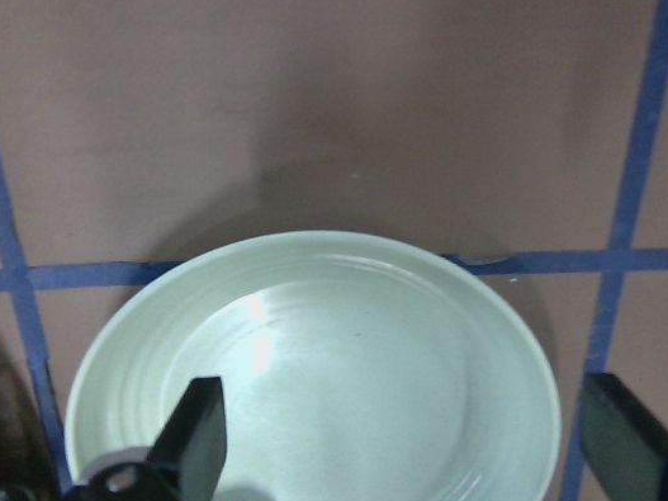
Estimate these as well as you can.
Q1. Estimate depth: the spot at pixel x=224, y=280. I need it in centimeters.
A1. about 21.7 centimeters

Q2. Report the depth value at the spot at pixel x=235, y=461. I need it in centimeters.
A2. about 26.5 centimeters

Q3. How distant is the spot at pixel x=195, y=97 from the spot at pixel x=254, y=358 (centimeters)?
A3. about 10.5 centimeters

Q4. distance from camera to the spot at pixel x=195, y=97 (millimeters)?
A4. about 209 millimeters

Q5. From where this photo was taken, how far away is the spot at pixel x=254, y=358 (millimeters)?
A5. about 243 millimeters

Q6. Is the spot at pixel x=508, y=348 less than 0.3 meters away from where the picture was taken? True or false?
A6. true

